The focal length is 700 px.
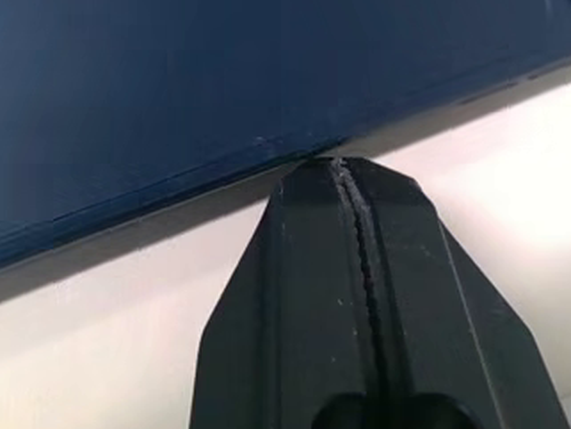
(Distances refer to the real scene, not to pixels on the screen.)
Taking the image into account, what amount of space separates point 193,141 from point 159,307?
24mm

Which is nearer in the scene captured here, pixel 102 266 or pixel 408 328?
pixel 408 328

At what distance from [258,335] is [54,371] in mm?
46

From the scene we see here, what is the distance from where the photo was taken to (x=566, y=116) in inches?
4.90

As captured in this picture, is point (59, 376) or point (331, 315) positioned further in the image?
point (59, 376)

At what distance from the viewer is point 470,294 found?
70mm

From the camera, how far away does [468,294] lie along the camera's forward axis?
0.070 meters

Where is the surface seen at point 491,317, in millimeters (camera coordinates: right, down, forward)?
(20, 10, 68)

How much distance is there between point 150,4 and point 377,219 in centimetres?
4.4

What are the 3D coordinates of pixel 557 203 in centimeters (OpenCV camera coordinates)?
(4.7, -0.2, 12.2)

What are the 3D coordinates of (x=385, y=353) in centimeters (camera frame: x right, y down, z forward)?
(0.9, 1.2, 6.3)

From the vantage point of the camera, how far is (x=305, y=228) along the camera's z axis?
75 mm

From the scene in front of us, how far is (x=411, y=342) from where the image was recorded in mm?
62

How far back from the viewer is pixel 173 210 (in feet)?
0.327

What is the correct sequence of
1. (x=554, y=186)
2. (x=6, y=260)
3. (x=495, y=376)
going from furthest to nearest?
(x=554, y=186) → (x=6, y=260) → (x=495, y=376)

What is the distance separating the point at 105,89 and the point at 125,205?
0.015 m

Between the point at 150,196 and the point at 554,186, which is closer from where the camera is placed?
the point at 150,196

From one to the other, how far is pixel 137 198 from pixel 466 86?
0.169ft

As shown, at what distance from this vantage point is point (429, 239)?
0.244 ft

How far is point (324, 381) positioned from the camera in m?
0.059

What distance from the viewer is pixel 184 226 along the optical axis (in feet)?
0.329

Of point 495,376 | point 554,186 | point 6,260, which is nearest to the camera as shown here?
point 495,376

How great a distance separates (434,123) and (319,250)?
0.051 meters
